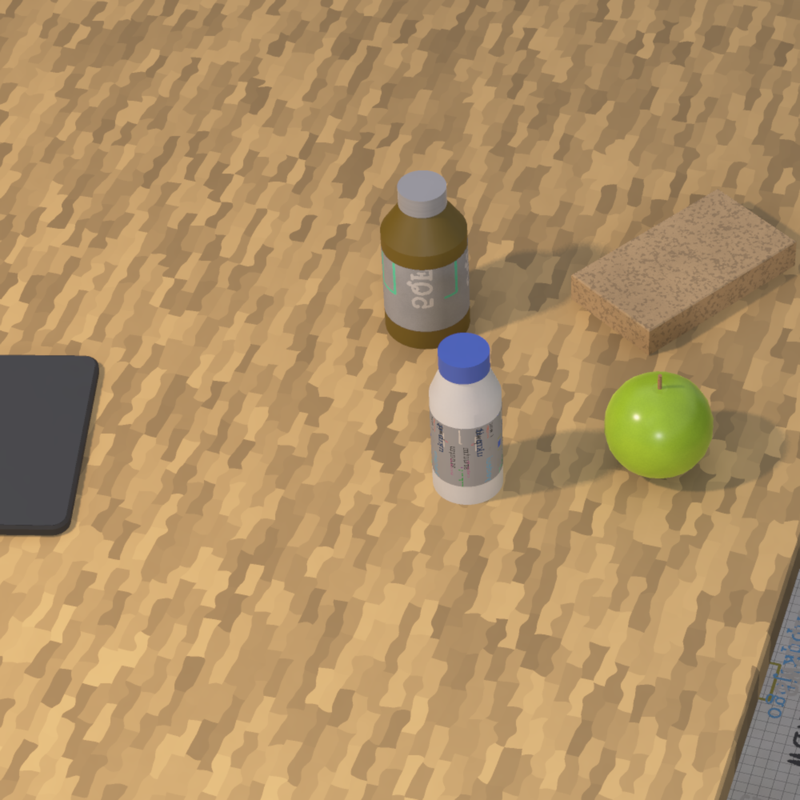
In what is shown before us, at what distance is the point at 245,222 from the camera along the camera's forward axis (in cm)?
200.8

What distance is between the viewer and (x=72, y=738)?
169.0 centimetres

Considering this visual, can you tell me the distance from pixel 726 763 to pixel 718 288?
0.368 meters

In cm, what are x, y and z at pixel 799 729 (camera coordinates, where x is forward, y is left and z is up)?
(274.3, -35.8, -29.5)

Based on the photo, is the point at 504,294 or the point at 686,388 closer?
the point at 686,388

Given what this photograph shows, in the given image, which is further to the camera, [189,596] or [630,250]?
[630,250]

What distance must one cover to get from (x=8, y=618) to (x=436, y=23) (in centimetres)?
61.5

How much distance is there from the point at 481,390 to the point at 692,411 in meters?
0.128

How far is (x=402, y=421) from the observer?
186.5 cm

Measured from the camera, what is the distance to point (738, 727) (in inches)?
66.05

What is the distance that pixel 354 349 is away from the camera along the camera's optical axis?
75.36 inches

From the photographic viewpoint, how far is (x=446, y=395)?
5.773 ft

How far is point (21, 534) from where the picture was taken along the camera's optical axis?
1.804 meters

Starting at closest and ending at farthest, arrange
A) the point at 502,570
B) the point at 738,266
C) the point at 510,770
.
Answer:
the point at 510,770 → the point at 502,570 → the point at 738,266

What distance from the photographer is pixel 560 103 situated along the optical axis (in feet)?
6.849

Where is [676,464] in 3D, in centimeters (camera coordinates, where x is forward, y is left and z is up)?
(178.9, -16.2, -3.8)

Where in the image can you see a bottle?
(466,422)

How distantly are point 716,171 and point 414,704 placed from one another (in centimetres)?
50.2
